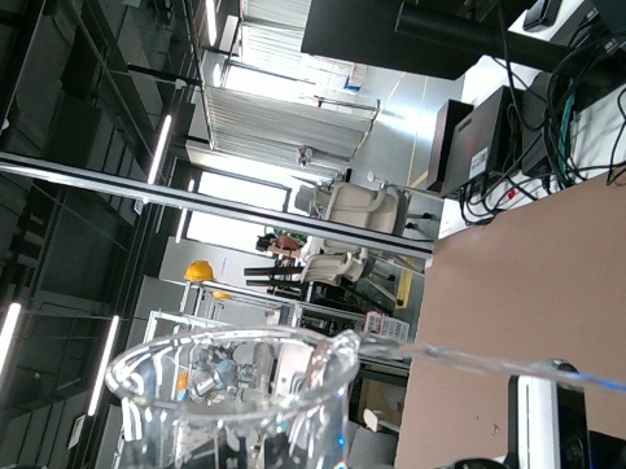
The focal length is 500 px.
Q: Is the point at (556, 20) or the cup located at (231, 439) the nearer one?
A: cup located at (231, 439)
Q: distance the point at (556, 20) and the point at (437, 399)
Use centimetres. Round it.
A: 80
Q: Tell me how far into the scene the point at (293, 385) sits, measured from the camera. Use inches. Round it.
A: 5
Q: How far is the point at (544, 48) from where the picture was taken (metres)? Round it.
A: 0.72
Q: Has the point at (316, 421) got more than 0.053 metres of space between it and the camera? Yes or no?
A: yes
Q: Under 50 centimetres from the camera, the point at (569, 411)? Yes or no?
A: yes
